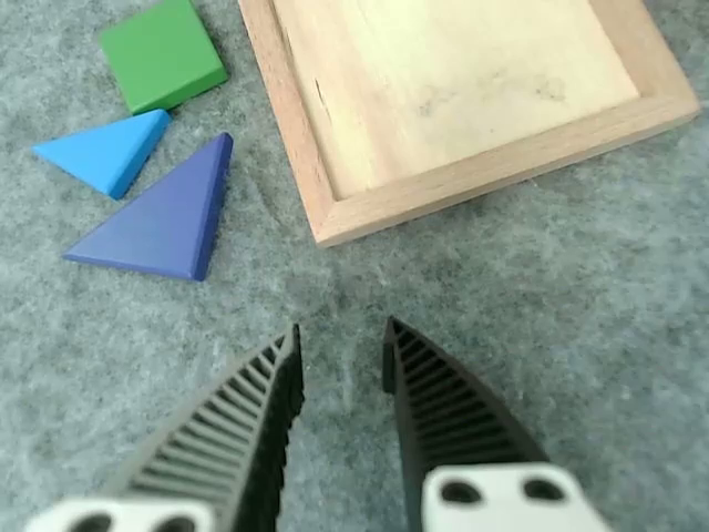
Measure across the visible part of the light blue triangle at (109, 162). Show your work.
True span ≈ 2.4 cm
Edge pixels: (99, 126), (120, 198)
Span in pixels = √((120 - 99)² + (198 - 126)²) = 75 px
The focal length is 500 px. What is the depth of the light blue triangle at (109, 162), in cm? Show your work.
Depth = focal length · true span / span in pixels = 500 · 2.4 / 75 = 16.0 cm
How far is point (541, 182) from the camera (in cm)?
14.2
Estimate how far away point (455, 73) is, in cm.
14.9
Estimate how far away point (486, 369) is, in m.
0.14
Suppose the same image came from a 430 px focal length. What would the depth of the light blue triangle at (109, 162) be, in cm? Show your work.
Depth = focal length · true span / span in pixels = 430 · 2.4 / 75 = 13.8 cm
